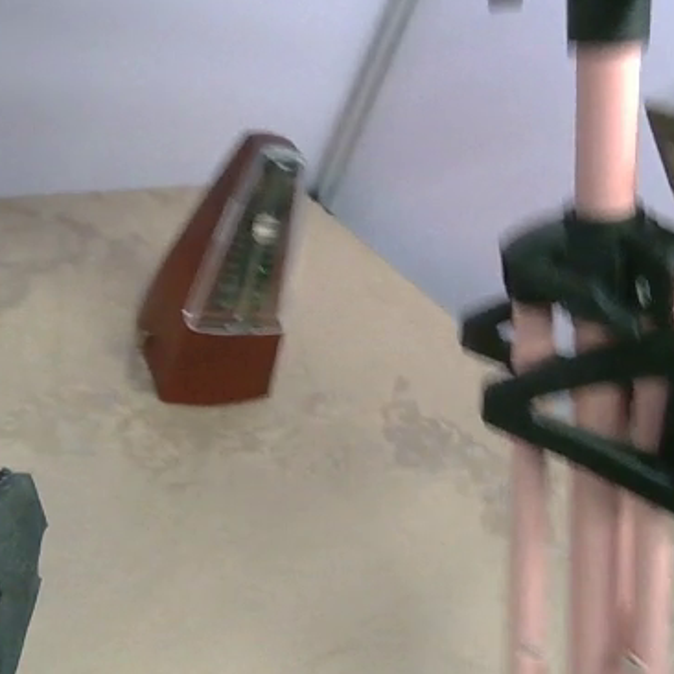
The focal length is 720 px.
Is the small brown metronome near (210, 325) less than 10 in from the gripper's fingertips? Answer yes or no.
no

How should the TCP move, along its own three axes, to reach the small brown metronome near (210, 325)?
left 4.4 in / down 7.9 in / forward 14.9 in

